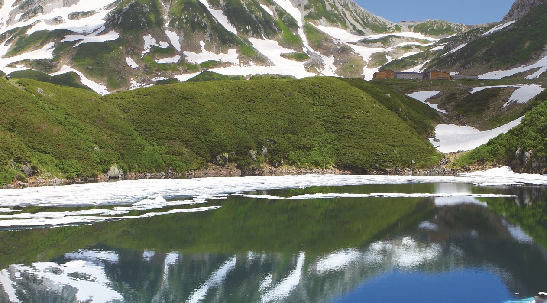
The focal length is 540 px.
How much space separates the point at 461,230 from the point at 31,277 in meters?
20.9

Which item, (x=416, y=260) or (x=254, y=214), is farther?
(x=254, y=214)

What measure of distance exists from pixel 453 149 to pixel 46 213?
183 feet

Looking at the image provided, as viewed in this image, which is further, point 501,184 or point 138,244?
point 501,184

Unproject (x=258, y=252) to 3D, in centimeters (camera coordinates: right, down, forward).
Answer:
(-67, 433, 2339)

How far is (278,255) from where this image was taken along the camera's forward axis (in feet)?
75.1

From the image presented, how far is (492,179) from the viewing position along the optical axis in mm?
57734

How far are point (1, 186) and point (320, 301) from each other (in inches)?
1336

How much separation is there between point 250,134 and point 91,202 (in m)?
30.1

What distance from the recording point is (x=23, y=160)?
45.2 metres

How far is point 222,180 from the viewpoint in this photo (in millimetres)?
54761

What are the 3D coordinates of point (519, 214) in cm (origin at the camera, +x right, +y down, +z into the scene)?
(1489, 380, 3372)

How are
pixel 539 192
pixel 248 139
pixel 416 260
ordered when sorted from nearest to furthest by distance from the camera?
1. pixel 416 260
2. pixel 539 192
3. pixel 248 139

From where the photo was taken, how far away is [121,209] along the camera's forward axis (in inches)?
1340

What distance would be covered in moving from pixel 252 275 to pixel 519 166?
4896 cm

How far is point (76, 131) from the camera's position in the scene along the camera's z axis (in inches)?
2089

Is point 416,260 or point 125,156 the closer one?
point 416,260

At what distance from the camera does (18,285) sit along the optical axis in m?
17.6

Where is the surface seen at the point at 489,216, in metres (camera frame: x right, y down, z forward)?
(12.90, 3.85, 33.30)

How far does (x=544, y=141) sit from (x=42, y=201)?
49.8 metres

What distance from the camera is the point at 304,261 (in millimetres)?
22102

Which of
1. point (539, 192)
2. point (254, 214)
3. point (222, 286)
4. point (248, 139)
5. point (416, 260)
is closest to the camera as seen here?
point (222, 286)

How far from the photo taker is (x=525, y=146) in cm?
6036
